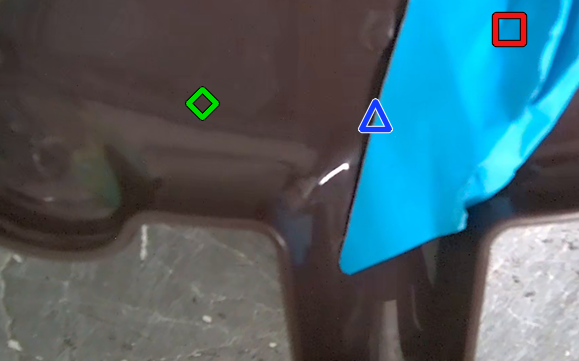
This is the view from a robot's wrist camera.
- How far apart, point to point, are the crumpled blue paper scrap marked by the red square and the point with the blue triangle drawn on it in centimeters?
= 2.3
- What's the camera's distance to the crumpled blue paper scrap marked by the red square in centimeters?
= 5.9
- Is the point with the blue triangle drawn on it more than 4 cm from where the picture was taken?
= Yes.
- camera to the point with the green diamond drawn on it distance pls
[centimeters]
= 7.9
